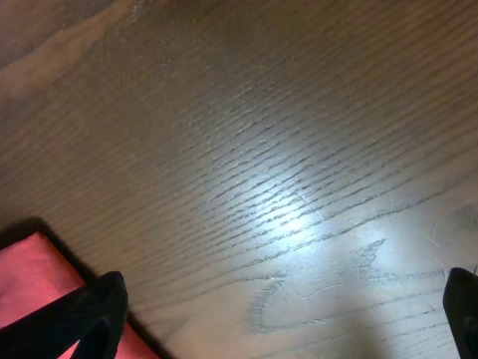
Where does the fabric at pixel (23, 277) sit, left or right, with respect to the gripper?
Answer: left
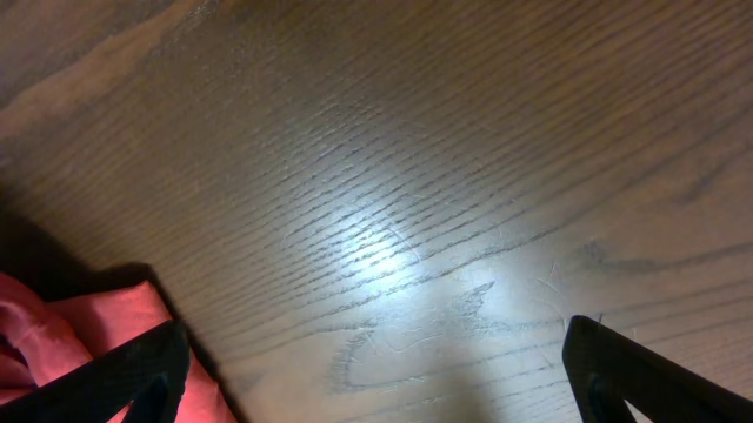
Where does the cloth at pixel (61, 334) sit, left or right, with respect to the gripper?
Answer: left
